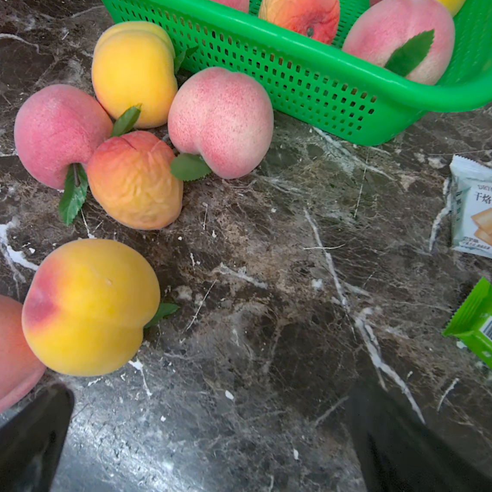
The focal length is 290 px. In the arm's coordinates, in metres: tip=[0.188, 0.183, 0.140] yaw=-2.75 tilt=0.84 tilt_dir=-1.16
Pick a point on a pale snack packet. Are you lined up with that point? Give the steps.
Pale snack packet: pixel (487, 212)
Spot straight below the gripper: (217, 371)
Gap right in the image ≈ 0.220 m
Gap up in the image ≈ 0.113 m
Image right, in the arm's axes = (cos(yaw), sin(yaw)) = (cos(-2.75), sin(-2.75)) = (-0.924, -0.382)
Image up, in the arm's axes = (-sin(yaw), cos(yaw)) = (0.382, -0.924)
Move = gap right * image right + gap up * image up = 0.220 * (-0.924, -0.382) + 0.113 * (0.382, -0.924) = (-0.160, -0.188) m
Goal = tip + move = (0.188, 0.183) + (-0.160, -0.188) = (0.028, -0.005) m
Length of the move = sqrt((-0.160)^2 + (-0.188)^2) = 0.247 m
Lined up (within 0.02 m)? 0.247 >= 0.02, so no
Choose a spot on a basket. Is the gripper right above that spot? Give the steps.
Basket: pixel (292, 80)
Spot straight below the gripper: (217, 371)
Gap right in the image ≈ 0.060 m
Gap up in the image ≈ 0.200 m
Image right, in the arm's axes = (cos(yaw), sin(yaw)) = (cos(-2.75), sin(-2.75)) = (-0.924, -0.382)
Image up, in the arm's axes = (-sin(yaw), cos(yaw)) = (0.382, -0.924)
Move = gap right * image right + gap up * image up = 0.060 * (-0.924, -0.382) + 0.200 * (0.382, -0.924) = (0.021, -0.208) m
Goal = tip + move = (0.188, 0.183) + (0.021, -0.208) = (0.209, -0.025) m
Length of the move = sqrt(0.021^2 + (-0.208)^2) = 0.209 m
Lined up (within 0.02 m)? 0.209 >= 0.02, so no
